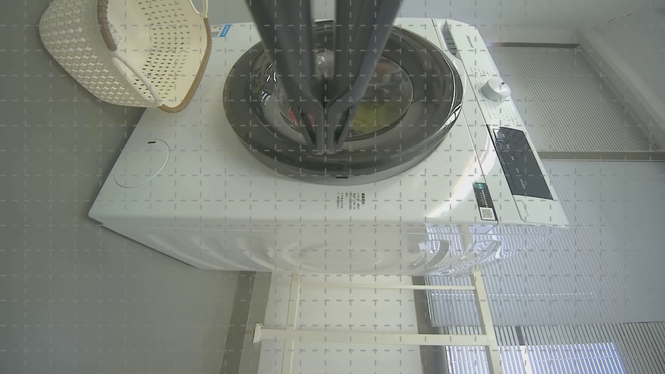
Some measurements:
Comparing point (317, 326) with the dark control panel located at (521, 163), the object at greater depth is point (317, 326).
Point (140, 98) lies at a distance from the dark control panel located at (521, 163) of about 62.4 cm.
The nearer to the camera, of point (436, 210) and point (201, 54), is point (436, 210).
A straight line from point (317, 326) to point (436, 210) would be 84.0 cm long.
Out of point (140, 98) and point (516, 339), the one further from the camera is point (516, 339).
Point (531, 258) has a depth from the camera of 113.2 cm.
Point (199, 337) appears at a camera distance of 73.5 cm.
